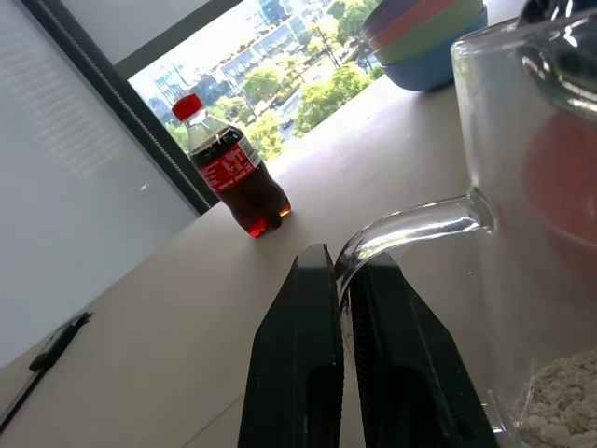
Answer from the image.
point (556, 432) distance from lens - 4.5 inches
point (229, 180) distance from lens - 14.8 inches
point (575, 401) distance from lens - 4.7 inches
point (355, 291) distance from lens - 3.2 inches
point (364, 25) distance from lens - 17.4 inches
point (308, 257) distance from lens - 3.3 inches
